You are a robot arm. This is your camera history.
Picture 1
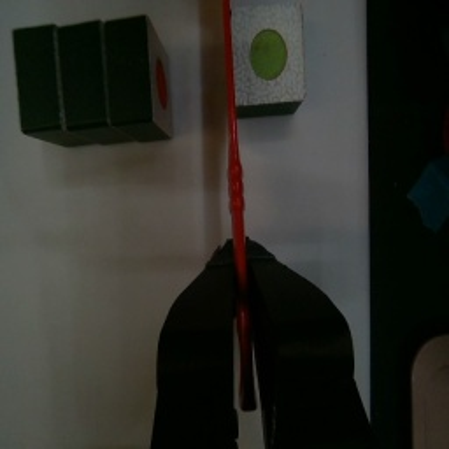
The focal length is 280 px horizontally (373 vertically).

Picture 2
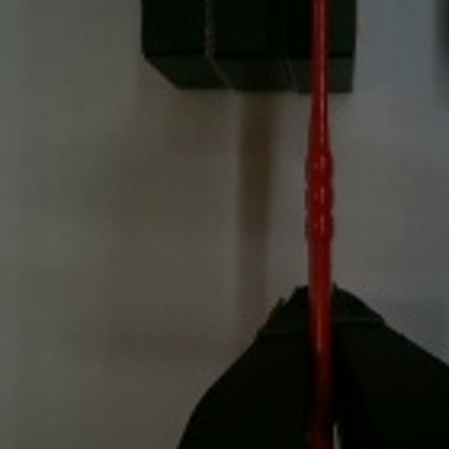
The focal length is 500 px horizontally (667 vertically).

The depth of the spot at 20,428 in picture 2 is 205 mm.
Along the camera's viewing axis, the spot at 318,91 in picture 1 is 168 mm out.
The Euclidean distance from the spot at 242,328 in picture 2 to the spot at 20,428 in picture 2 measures 93 mm.
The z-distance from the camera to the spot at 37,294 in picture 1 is 183 mm.
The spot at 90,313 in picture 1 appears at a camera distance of 182 mm.
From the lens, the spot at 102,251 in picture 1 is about 180 mm away.
